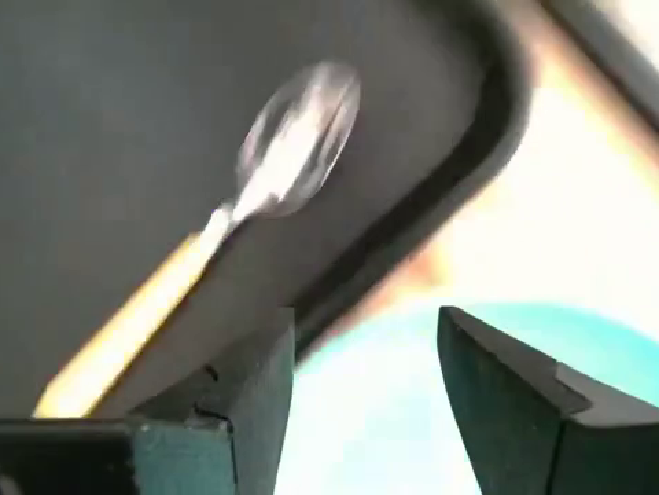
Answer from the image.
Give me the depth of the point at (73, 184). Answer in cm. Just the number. 20.4
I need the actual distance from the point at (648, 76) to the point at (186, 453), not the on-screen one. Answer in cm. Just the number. 25.7
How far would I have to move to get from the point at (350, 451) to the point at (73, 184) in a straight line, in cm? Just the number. 17.4
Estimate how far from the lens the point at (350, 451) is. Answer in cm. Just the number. 19.4
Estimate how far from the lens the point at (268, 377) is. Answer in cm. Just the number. 7.5
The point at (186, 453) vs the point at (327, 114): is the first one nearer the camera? Yes.
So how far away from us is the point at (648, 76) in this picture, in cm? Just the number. 21.0
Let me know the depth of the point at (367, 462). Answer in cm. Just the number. 19.4
